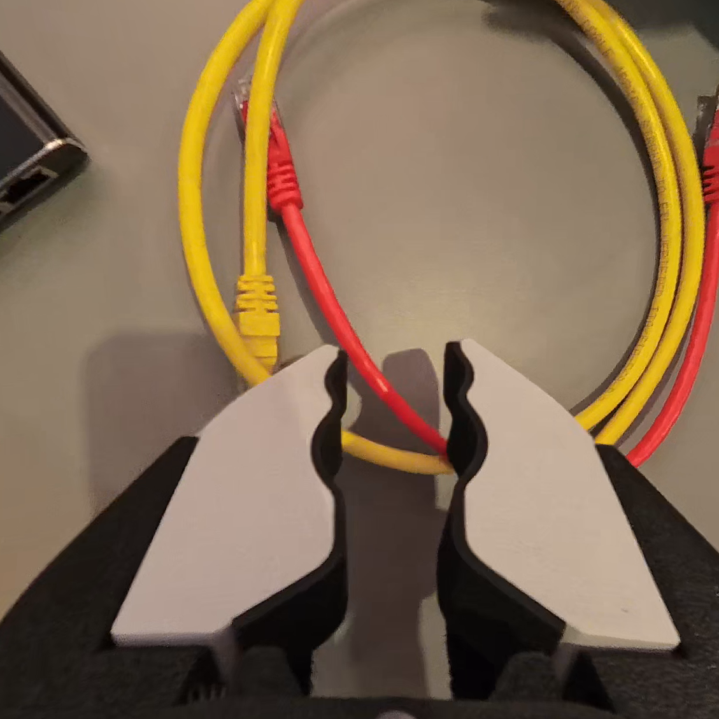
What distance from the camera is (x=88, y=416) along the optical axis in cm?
16.1

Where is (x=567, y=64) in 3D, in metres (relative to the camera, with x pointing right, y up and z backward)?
(0.072, 0.100, -0.175)

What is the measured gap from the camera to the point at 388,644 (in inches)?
6.50

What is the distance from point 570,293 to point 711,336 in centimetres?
5.7

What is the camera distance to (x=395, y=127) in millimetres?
170

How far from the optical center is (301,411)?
0.101 meters

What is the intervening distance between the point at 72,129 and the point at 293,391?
11.6 centimetres

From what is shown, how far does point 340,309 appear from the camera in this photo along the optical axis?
15.3cm

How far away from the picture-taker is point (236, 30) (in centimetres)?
14.9

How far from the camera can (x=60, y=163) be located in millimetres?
149

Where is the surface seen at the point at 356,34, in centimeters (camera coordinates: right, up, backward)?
(0.0, 10.3, -17.0)

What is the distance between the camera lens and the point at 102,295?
162 mm

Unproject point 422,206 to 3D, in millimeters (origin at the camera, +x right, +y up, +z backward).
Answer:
(22, 50, -170)

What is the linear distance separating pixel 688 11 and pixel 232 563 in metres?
0.229

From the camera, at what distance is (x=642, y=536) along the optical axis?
2.81 inches
